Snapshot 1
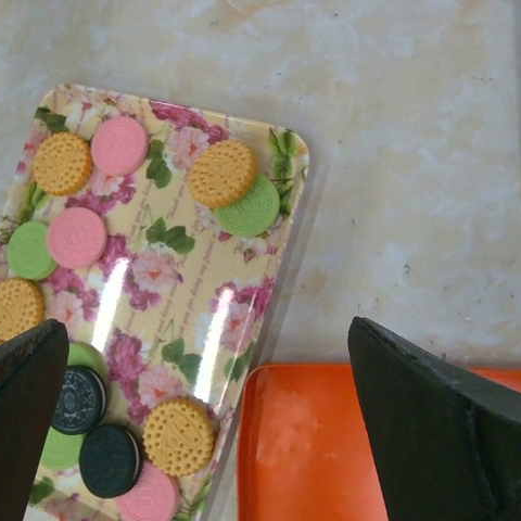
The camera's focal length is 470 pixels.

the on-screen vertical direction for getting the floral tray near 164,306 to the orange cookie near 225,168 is up
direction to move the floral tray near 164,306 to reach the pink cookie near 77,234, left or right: left
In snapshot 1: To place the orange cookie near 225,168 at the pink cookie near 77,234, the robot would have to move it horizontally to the left in the image.
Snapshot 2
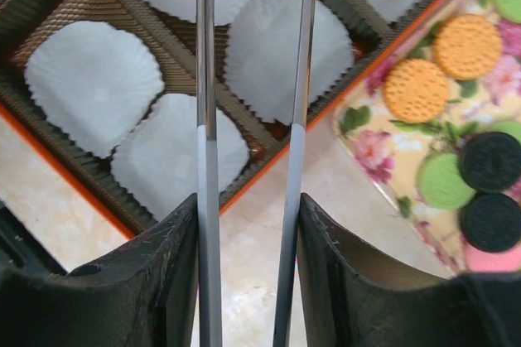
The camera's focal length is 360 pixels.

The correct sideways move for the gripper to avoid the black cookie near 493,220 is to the left.
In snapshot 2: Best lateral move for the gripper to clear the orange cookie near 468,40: left.
